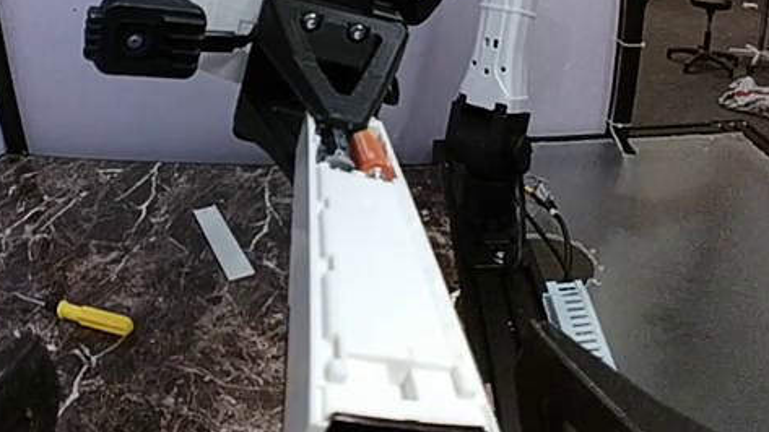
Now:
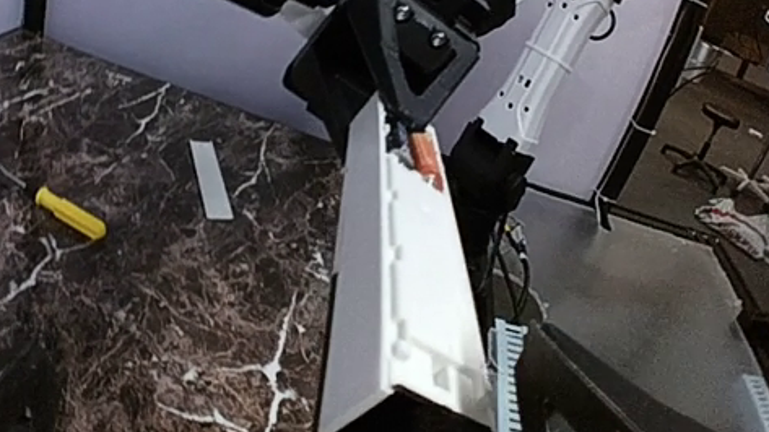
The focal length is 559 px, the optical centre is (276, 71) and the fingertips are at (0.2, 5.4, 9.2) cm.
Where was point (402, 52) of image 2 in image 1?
[320, 59]
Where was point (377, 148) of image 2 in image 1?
[308, 162]
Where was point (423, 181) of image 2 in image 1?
[367, 177]
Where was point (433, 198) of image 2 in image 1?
[379, 191]
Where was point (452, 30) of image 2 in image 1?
[371, 17]
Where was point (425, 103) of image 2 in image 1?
[357, 99]
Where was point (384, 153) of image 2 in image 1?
[315, 164]
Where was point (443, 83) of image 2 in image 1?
[374, 73]
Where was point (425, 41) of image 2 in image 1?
[344, 39]
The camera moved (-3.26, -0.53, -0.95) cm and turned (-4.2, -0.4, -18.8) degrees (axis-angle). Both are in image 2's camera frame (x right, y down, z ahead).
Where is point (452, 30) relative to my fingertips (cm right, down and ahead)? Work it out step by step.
Match in image 1: (371, 17)
Lens distortion: too large to triangulate
Depth ~ 25.2 cm
Right of the camera ~ 8.3 cm
Down from the camera ~ -2.0 cm
From the fingertips = (right, down, depth) - fingertips = (8.3, -2.0, 25.2) - (0.2, 5.4, 9.2) = (8.1, -7.4, 16.0) cm
Between the fingers? no
